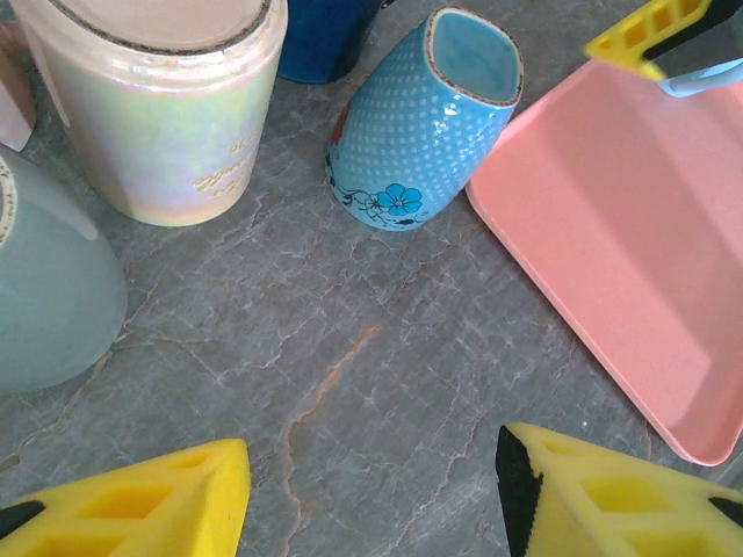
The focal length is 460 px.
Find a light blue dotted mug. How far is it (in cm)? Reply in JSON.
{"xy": [430, 115], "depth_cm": 19.9}
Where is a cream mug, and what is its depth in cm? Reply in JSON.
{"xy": [160, 86], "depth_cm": 13.5}
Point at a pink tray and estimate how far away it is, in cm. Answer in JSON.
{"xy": [610, 188], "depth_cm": 35.8}
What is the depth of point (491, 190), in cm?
31.2
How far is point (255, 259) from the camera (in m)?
0.246
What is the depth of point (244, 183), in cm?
24.2
